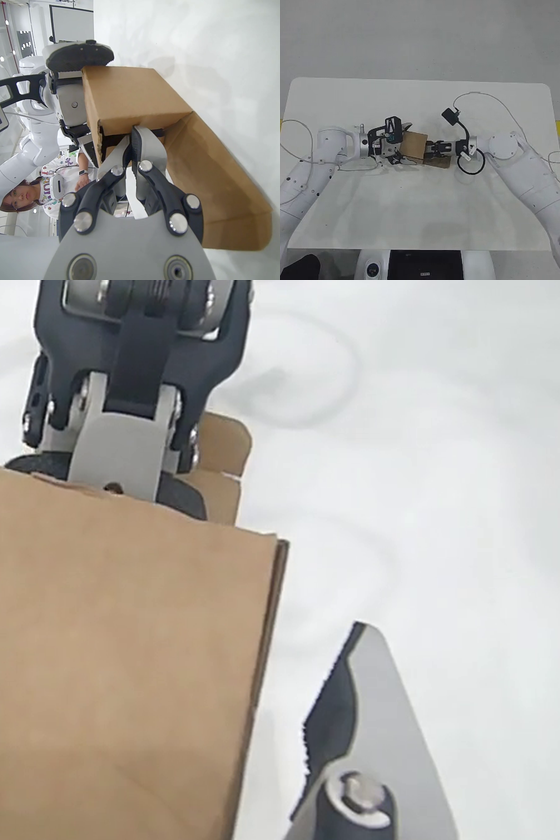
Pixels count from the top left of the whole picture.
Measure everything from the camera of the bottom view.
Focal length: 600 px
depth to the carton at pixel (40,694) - 9.7 centimetres
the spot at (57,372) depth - 13.5 centimetres
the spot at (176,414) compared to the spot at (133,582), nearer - the spot at (133,582)
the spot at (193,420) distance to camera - 15.4 centimetres
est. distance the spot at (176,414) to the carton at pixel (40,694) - 7.5 centimetres
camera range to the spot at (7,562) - 11.0 centimetres
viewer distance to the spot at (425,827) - 9.5 centimetres
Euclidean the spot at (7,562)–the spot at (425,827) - 8.2 centimetres
